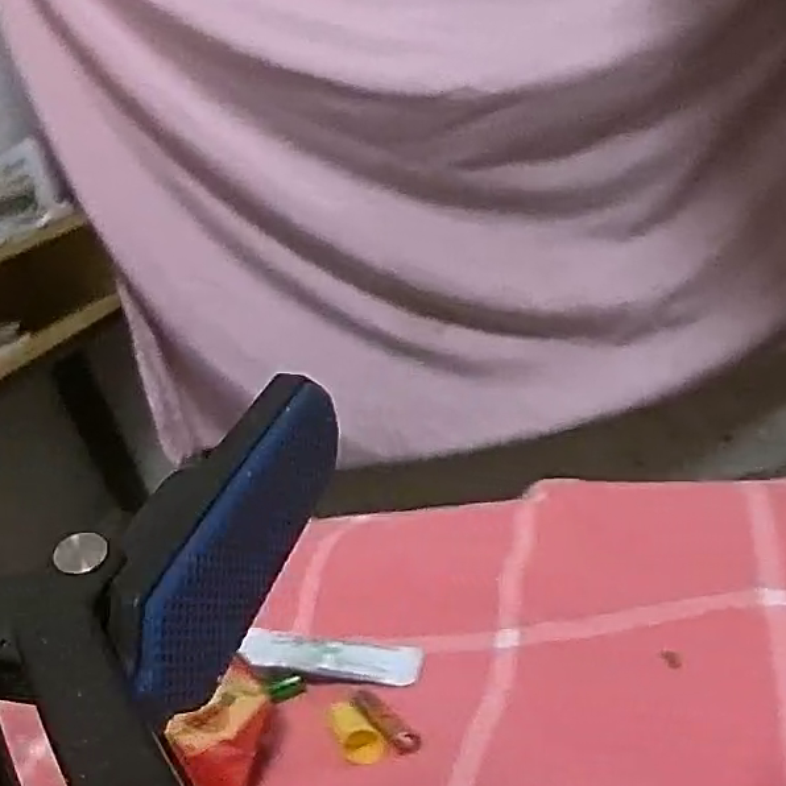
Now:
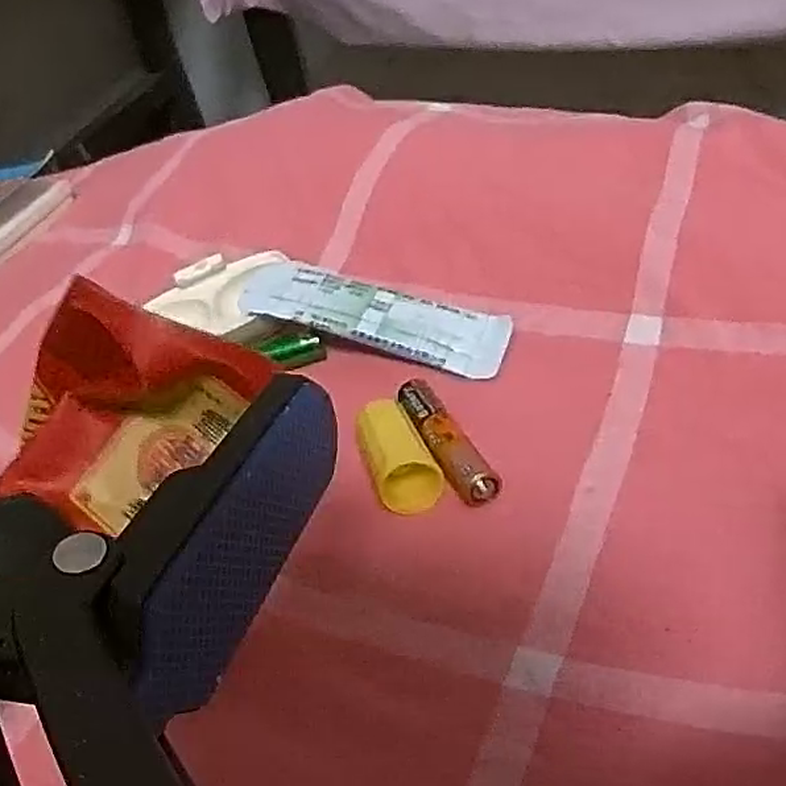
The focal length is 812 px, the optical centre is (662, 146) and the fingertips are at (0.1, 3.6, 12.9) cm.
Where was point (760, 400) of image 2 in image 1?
[583, 664]
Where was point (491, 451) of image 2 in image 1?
[413, 722]
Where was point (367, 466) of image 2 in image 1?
[332, 736]
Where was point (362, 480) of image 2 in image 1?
[333, 750]
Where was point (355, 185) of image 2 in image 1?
[306, 580]
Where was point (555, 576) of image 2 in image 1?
[456, 777]
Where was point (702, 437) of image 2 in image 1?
[549, 690]
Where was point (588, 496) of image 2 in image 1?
[475, 733]
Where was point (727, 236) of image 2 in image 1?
[558, 568]
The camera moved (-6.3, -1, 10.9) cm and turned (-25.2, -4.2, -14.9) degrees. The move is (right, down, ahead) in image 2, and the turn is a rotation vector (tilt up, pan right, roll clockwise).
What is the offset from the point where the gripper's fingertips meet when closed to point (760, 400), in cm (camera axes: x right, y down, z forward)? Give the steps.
In image 1: (583, 664)
Lens distortion: too large to triangulate
Depth ≈ 18.9 cm
Right of the camera ≈ 2.4 cm
Down from the camera ≈ 6.2 cm
Offset = (right, down, depth) - fingertips = (2.4, 6.2, 18.9) - (0.1, 3.6, 12.9) = (2.3, 2.6, 6.0) cm
Would closing now pinch that exact spot? no
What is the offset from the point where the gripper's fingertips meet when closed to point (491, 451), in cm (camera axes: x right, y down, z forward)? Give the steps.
In image 1: (413, 722)
Lens distortion: too large to triangulate
Depth ≈ 18.1 cm
Right of the camera ≈ -4.1 cm
Down from the camera ≈ 7.3 cm
Offset = (right, down, depth) - fingertips = (-4.1, 7.3, 18.1) - (0.1, 3.6, 12.9) = (-4.2, 3.7, 5.2) cm
Would closing now pinch that exact spot? no
